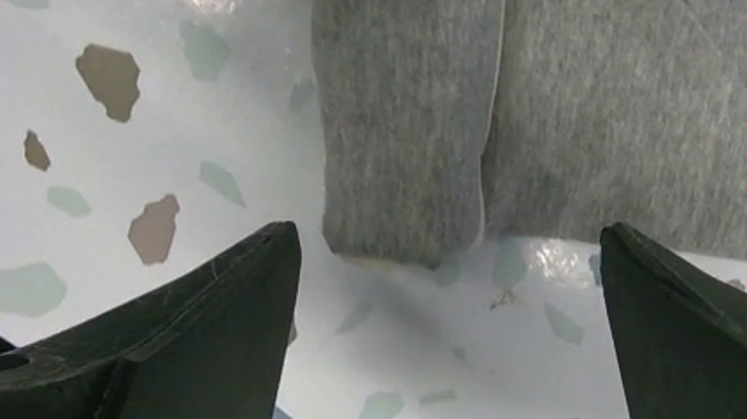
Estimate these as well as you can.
[request] State the lateral offset of the underwear @ (686, 55) with respect to the gripper tips. Measure in cm. Reply in plain English.
[reply] About 5.8 centimetres to the right.
